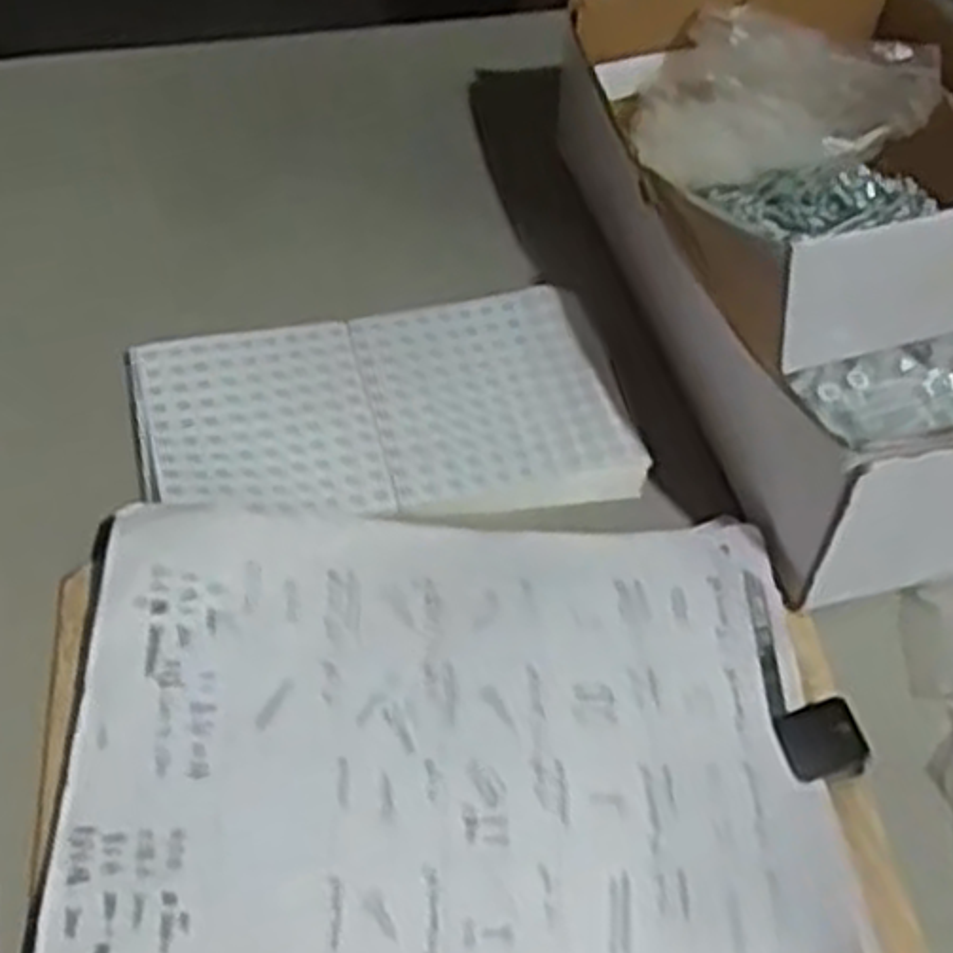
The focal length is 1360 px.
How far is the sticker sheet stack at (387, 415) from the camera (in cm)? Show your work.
Edge pixels: (140, 458), (621, 395)
Physical size ≈ 23.3 cm
Size in pixels = sqrt((621 - 140)^2 + (458 - 395)^2) = 485 px
Depth = focal length * physical size / size in pixels = 1360 * 23.3 / 485 = 65.3 cm
